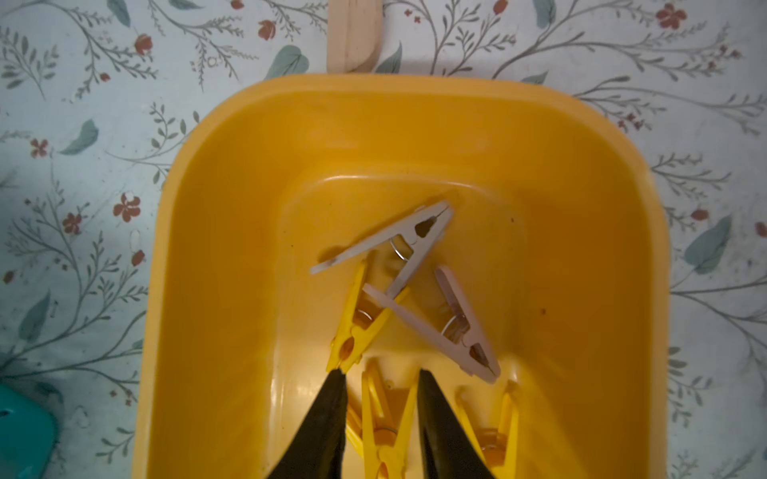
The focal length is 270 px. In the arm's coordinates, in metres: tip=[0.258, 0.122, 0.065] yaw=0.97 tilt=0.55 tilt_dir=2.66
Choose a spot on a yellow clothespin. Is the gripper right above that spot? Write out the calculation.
Yellow clothespin: at (355, 335)
Going straight down, the gripper lands at: (388, 341)
Gap right in the image ≈ -0.016 m
Gap up in the image ≈ 0.006 m
Image right, in the arm's axes = (cos(yaw), sin(yaw)) = (cos(0.97), sin(0.97)) = (0.565, 0.825)
Image up, in the arm's axes = (-sin(yaw), cos(yaw)) = (-0.825, 0.565)
Move = gap right × image right + gap up × image up = -0.016 × (0.565, 0.825) + 0.006 × (-0.825, 0.565) = (-0.014, -0.010) m
Goal = tip + move = (0.258, 0.122) + (-0.014, -0.010) = (0.244, 0.112) m
Length of the move = √((-0.014)² + (-0.010)²) = 0.017 m
Lined up (within 0.02 m)? 0.017 < 0.02, so yes
